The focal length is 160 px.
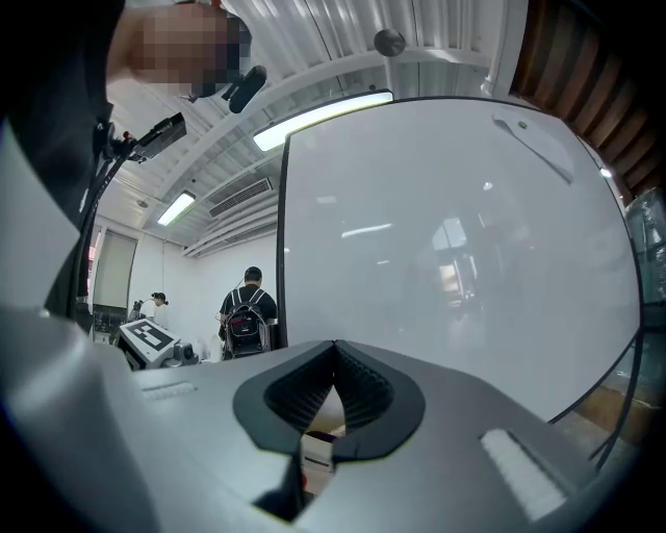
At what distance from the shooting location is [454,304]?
0.213 metres

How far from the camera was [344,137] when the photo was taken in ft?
1.139

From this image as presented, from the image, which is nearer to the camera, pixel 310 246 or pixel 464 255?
pixel 464 255

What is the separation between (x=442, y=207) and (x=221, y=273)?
12.600 feet

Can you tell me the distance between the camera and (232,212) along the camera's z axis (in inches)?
88.96

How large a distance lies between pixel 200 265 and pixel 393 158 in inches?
183.57

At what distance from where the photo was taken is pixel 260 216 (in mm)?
2180

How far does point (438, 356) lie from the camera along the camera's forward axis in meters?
0.204

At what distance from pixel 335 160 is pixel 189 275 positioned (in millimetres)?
4625

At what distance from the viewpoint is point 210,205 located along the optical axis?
2.180m

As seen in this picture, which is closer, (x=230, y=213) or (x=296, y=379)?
(x=296, y=379)

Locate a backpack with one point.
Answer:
(248,313)

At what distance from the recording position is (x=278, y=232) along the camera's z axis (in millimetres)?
333

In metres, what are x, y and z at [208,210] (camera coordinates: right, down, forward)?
(-2.155, -0.898, 2.174)

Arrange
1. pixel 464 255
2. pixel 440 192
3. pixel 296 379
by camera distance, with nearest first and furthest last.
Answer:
pixel 296 379
pixel 464 255
pixel 440 192

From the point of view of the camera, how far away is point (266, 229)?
2661mm

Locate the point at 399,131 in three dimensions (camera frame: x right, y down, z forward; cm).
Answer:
(15.6, -32.5, 30.5)

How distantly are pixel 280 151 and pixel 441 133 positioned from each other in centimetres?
164.4
